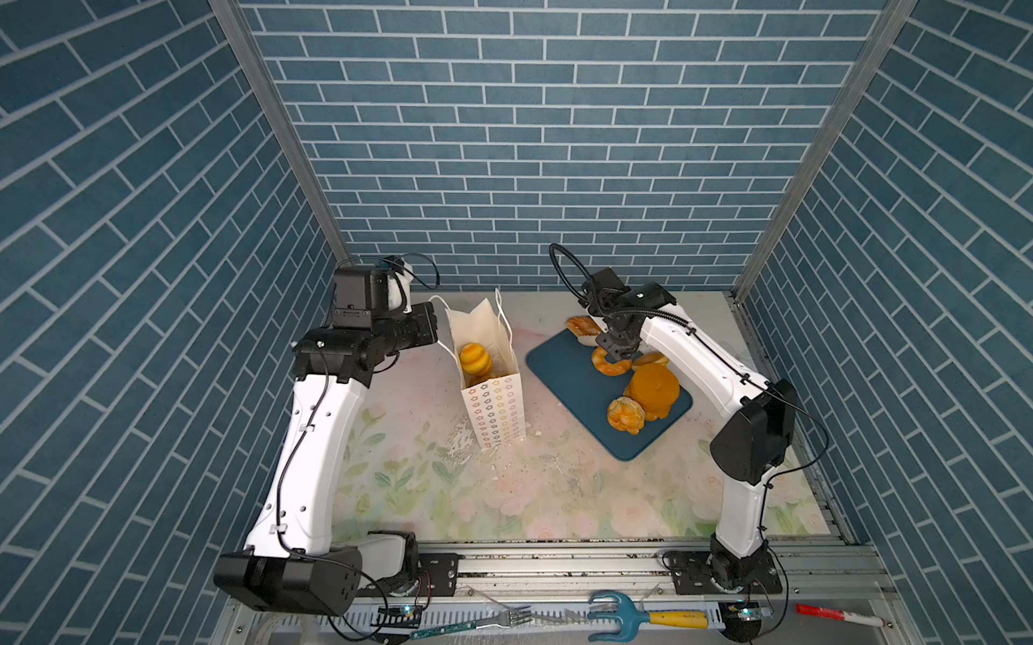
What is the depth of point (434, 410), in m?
0.987
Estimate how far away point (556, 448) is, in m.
0.922
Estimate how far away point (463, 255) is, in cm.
118.2
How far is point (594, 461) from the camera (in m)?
0.902
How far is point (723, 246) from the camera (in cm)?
115.8
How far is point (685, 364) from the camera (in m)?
0.570
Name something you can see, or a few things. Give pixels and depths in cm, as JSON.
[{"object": "white paper bag", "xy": [490, 381], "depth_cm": 72.6}, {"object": "long oval yellow bread", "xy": [476, 363], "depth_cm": 89.9}, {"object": "large round orange cake", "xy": [656, 387], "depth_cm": 92.3}, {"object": "knotted yellow bread roll", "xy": [625, 414], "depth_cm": 89.3}]
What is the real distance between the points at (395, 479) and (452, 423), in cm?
17.3
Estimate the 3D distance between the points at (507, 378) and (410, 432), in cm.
36.9
